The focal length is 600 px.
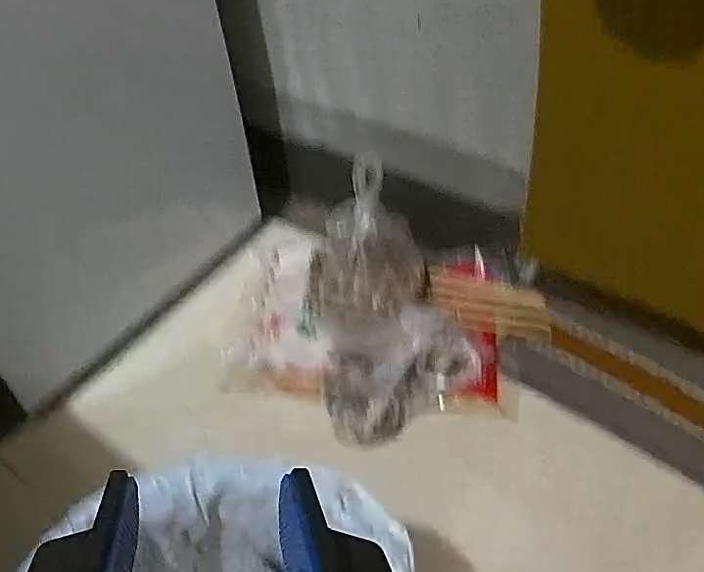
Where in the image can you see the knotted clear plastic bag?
(368,330)

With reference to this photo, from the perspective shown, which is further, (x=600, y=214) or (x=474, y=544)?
(x=600, y=214)

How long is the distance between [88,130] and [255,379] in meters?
0.378

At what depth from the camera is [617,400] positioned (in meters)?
0.729

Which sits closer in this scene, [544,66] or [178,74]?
[544,66]

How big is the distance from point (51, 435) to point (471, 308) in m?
0.593

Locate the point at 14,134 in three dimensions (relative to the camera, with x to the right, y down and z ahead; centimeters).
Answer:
(-35.3, -17.3, 56.4)

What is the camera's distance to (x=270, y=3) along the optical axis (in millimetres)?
812

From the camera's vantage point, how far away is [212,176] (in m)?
0.864

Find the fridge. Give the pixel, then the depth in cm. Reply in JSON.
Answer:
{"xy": [21, 45], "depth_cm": 53.1}

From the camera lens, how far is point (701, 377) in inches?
28.80

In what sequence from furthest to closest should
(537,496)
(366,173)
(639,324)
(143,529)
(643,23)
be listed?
(639,324), (366,173), (537,496), (643,23), (143,529)

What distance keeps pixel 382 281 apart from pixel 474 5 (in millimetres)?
363

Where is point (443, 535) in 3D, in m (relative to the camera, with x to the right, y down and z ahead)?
(0.109, 0.263, 0.613)

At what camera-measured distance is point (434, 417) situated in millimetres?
726

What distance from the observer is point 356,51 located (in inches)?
31.34

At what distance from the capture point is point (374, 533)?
1.136 feet

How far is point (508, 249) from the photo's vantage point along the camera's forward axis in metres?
0.862

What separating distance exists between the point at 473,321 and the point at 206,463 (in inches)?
19.44
